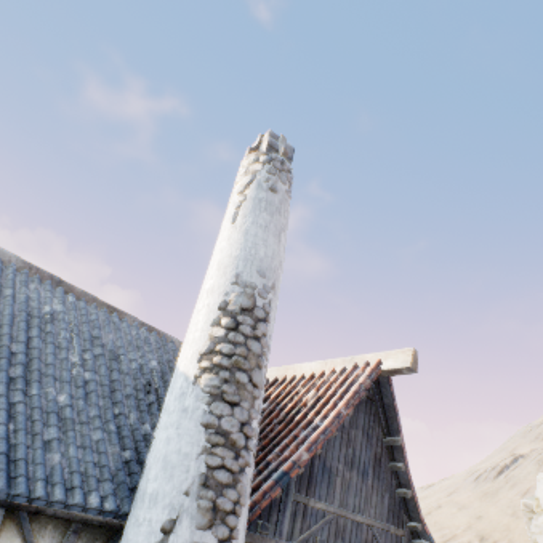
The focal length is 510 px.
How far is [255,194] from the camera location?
6.53 meters

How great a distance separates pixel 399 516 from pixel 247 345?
431 cm

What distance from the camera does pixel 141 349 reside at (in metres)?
7.63

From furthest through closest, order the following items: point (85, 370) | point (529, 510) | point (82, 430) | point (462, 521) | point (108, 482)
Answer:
point (462, 521)
point (529, 510)
point (85, 370)
point (82, 430)
point (108, 482)

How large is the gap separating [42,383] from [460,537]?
212ft

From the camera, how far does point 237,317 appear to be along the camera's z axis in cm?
558

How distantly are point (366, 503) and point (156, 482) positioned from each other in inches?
145

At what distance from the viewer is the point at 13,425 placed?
472 centimetres

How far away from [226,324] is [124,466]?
1.95 metres

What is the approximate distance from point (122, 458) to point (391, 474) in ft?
14.2

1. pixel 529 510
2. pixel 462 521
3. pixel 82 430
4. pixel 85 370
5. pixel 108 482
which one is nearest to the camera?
pixel 108 482

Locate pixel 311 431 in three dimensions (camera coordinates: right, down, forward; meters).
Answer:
(0.51, 2.10, 6.41)

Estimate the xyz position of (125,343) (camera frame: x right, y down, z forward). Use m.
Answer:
(-2.20, 1.12, 7.54)

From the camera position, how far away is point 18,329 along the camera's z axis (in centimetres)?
599

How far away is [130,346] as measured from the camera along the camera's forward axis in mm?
7487

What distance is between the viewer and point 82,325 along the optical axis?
706cm

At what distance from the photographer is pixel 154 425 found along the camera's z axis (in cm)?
642

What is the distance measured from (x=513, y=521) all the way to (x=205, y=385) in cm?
6799

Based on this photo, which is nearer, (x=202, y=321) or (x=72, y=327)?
(x=202, y=321)

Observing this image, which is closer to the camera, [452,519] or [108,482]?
[108,482]

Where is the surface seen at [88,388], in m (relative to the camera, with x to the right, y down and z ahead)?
(-2.26, 1.46, 6.06)

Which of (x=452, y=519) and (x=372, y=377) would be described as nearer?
(x=372, y=377)

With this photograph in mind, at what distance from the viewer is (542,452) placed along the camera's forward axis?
75.8 m
